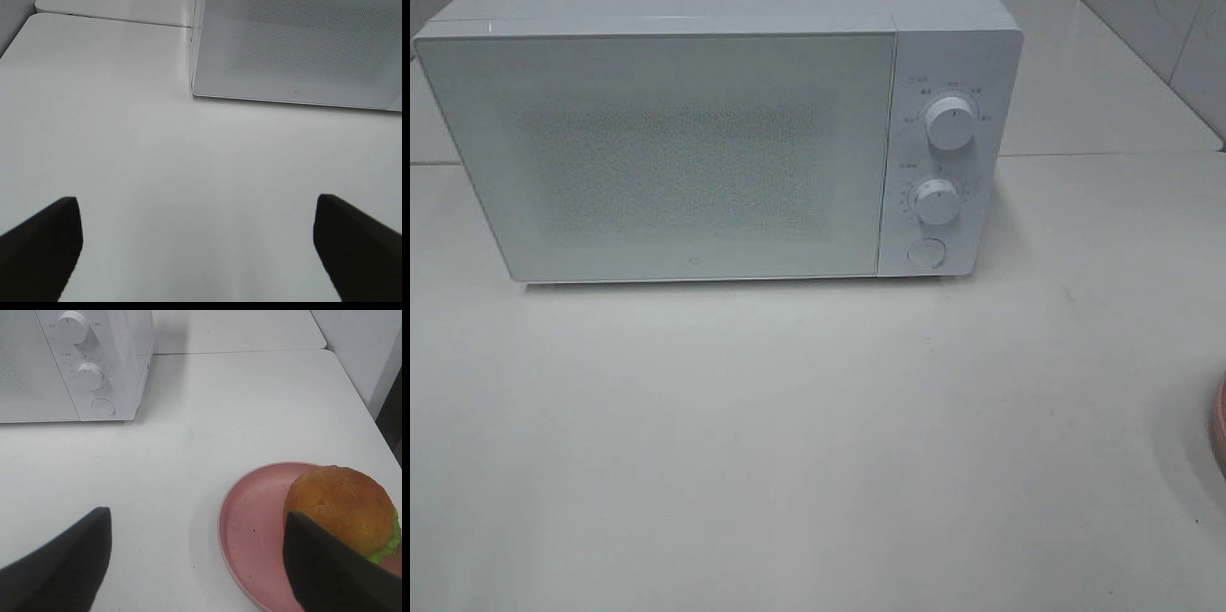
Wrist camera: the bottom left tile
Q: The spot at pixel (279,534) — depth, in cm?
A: 38.7
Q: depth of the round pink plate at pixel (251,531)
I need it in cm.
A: 39.1
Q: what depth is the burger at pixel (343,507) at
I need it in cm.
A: 29.3
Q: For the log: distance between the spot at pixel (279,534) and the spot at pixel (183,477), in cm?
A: 15.4
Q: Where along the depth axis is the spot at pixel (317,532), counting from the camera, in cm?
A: 10.1
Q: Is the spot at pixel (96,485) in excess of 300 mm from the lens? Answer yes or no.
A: Yes.
